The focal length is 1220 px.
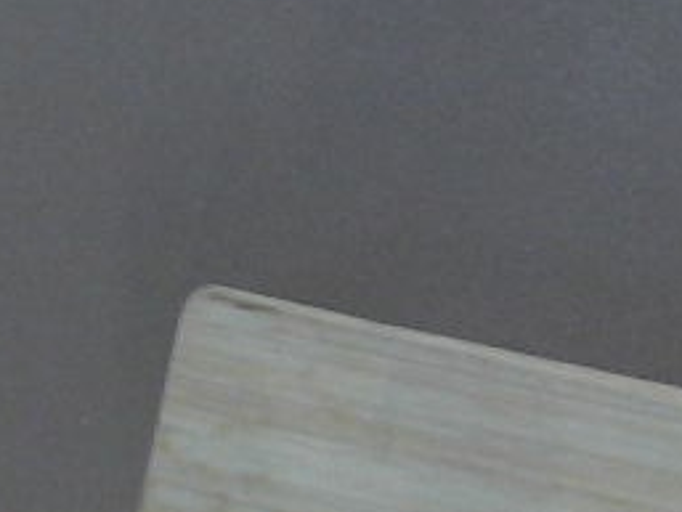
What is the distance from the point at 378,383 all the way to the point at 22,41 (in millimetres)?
88

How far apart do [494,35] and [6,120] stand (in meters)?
0.084

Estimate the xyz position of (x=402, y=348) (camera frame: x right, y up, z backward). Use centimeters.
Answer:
(0.9, -1.4, -18.3)

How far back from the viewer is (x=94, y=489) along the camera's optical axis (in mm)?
209

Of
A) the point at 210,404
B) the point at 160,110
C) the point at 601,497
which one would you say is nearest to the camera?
the point at 601,497

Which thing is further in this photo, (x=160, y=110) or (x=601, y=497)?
(x=160, y=110)

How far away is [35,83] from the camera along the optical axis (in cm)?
21.8

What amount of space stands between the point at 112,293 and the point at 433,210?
0.182 feet

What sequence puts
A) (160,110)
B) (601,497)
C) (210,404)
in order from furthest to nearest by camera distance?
1. (160,110)
2. (210,404)
3. (601,497)

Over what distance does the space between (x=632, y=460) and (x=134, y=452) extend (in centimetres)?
8.5

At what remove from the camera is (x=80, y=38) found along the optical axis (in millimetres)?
216

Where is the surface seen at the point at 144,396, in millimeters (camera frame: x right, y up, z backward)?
(-32, -24, -208)

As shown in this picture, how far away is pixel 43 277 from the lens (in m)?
0.214

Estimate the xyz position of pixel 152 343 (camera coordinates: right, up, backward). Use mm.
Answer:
(-31, -15, -208)

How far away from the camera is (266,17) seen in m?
0.210

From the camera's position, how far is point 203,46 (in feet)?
0.693

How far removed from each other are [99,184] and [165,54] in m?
0.024

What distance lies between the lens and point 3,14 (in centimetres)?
22.0

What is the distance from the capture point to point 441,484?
17.7cm

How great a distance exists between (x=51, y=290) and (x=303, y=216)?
0.147 feet

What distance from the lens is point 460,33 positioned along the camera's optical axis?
0.202 m
